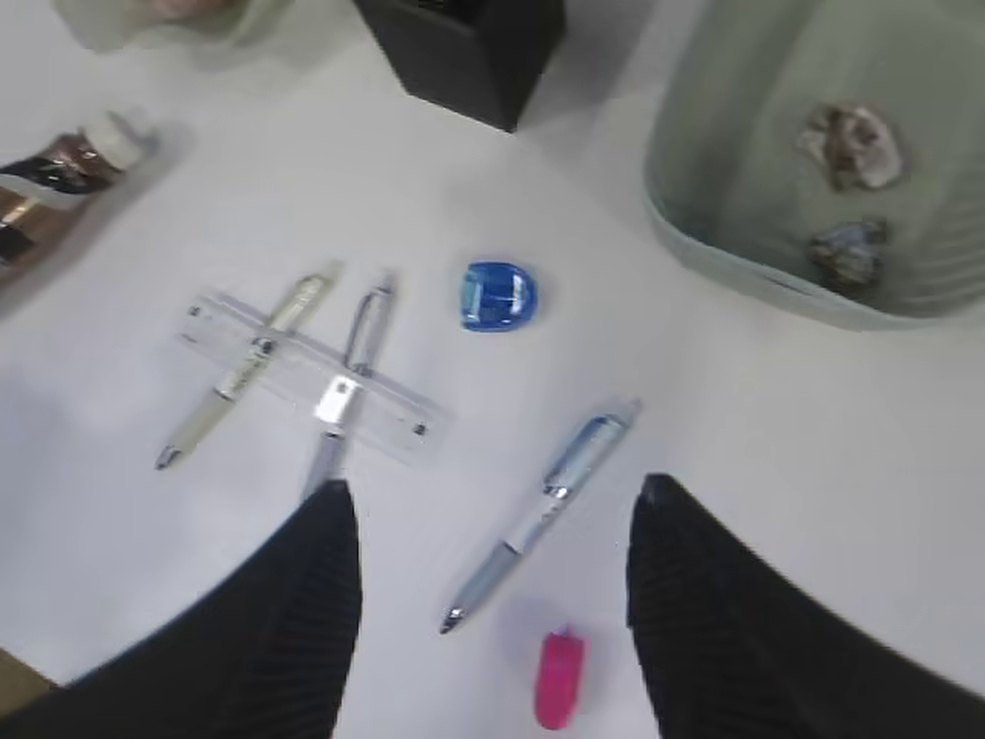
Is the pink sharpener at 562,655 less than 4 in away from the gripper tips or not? no
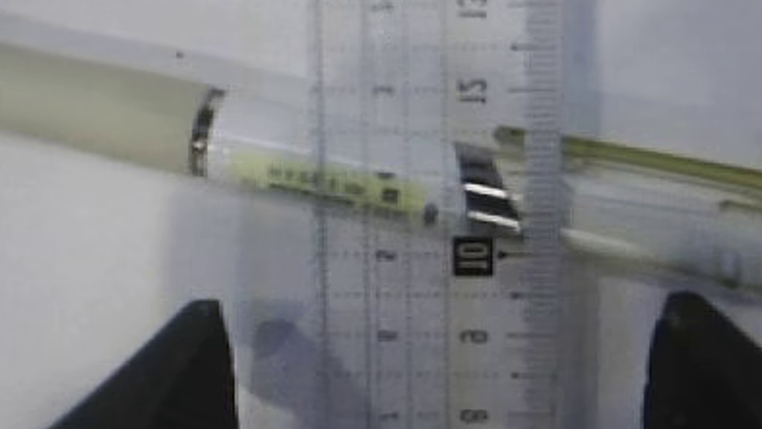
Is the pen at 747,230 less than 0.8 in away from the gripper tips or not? no
